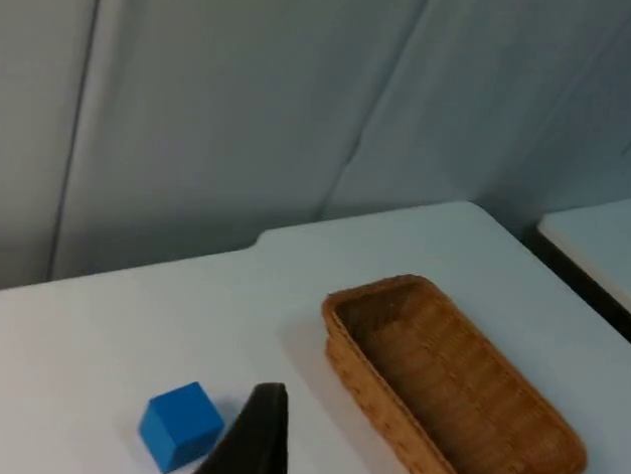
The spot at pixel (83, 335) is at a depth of 0.64 m.
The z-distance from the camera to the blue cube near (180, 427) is 0.53 m.
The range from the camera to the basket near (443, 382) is 0.75 m.
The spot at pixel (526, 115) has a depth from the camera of 1.06 m.
